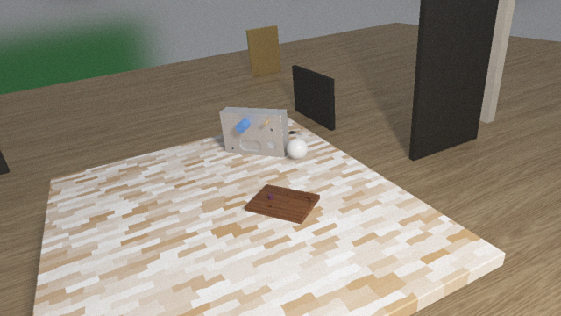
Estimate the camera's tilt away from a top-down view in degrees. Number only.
63
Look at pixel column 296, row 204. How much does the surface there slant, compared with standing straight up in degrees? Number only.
87
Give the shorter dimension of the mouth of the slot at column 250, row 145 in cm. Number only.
3
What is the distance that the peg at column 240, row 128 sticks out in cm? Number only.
3
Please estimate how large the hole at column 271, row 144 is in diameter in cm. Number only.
3
